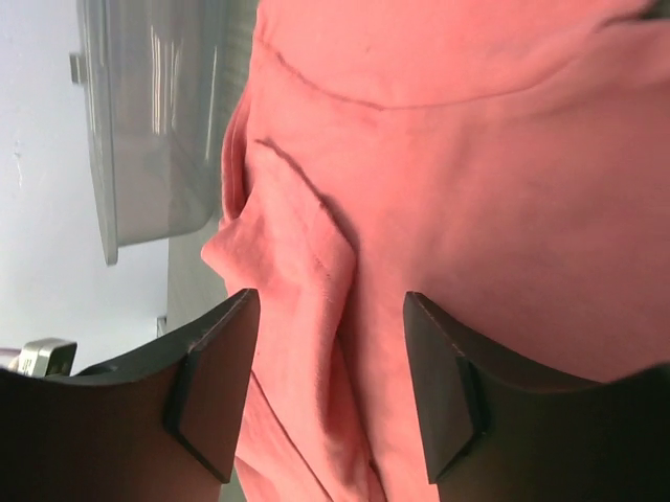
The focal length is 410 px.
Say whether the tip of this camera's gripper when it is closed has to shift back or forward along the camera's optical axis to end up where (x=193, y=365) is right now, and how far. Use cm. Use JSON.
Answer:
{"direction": "back", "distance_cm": 6.6}

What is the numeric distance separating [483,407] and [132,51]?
301 mm

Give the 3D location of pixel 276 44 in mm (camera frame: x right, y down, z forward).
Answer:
(-35, -120, 237)

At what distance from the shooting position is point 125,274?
25.33 inches

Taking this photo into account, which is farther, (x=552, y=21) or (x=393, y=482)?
(x=393, y=482)

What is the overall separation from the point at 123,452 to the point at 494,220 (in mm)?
106

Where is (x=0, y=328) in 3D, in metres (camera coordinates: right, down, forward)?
(-0.488, 0.114, 0.589)

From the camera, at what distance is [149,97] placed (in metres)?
0.289

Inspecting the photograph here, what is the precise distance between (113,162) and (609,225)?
30.4 centimetres

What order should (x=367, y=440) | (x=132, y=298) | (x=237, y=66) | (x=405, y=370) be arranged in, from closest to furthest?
(x=405, y=370)
(x=367, y=440)
(x=237, y=66)
(x=132, y=298)

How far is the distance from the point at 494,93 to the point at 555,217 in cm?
4.0

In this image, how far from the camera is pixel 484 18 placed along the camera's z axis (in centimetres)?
11.8

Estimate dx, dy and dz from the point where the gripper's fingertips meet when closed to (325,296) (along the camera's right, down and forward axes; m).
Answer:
(-0.003, 0.003, 0.040)

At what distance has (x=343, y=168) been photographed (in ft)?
0.614

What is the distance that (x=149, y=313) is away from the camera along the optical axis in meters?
0.704

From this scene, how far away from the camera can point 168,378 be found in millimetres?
72

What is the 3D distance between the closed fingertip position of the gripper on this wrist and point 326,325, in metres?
0.042

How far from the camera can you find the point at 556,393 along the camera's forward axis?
0.155 feet

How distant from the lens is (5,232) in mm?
532

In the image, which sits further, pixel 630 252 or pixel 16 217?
pixel 16 217

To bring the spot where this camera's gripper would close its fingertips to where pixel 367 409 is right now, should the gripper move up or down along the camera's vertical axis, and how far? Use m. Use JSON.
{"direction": "down", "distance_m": 0.054}

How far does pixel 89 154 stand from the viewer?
537 millimetres

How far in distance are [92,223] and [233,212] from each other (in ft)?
1.303

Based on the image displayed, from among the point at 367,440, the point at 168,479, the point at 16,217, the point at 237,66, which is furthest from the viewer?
the point at 16,217

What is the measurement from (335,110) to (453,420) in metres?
0.145

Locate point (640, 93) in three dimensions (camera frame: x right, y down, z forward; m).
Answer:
(0.065, -0.034, 0.087)

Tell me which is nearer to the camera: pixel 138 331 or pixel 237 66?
pixel 237 66
